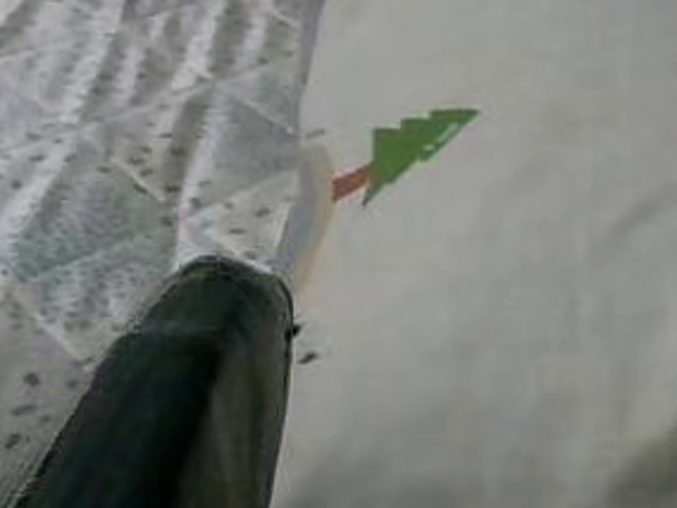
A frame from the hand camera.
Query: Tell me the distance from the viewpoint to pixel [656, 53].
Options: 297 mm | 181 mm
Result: 297 mm
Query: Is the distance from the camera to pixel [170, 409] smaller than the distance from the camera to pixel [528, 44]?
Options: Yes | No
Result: Yes
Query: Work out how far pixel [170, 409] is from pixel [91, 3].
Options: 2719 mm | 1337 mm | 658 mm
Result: 658 mm
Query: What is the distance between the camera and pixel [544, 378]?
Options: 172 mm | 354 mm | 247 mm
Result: 247 mm
